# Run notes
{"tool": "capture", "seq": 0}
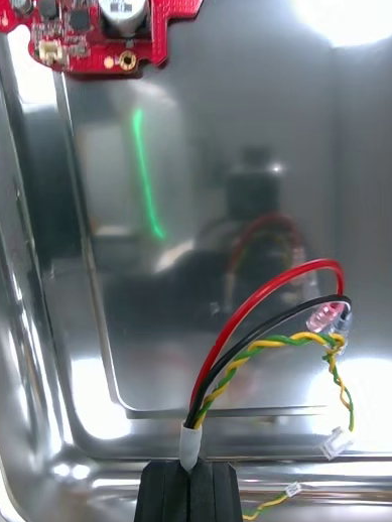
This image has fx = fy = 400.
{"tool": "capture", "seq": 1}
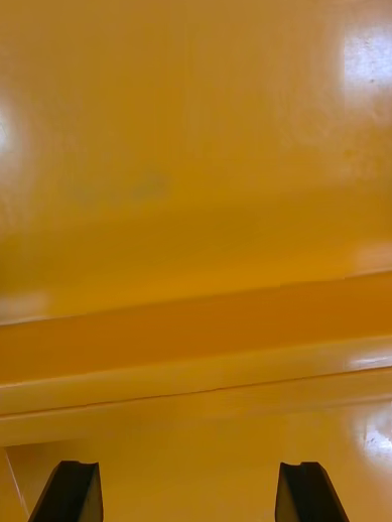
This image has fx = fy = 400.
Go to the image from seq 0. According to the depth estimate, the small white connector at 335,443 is 6.9 in from the camera.
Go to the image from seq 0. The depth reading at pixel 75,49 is 5.8 in.
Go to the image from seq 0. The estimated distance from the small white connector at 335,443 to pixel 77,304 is 5.3 in.
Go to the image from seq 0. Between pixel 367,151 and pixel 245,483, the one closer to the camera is pixel 367,151.
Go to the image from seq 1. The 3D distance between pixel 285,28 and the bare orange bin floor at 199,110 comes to 2.1 in.
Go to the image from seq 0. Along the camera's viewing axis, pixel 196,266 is 6.7 in out.
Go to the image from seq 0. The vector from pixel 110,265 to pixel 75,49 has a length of 3.3 in.
